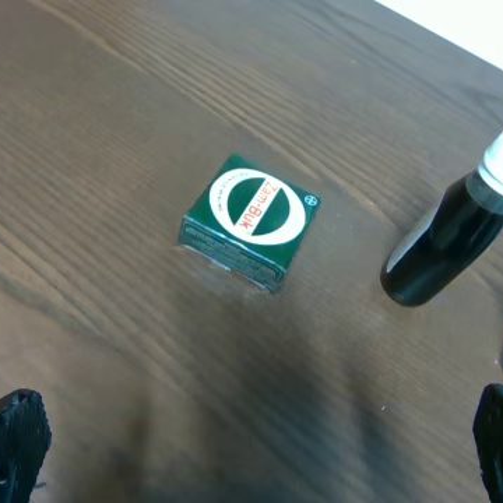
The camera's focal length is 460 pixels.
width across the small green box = 60 mm
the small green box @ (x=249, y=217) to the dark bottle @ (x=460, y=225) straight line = 109 mm
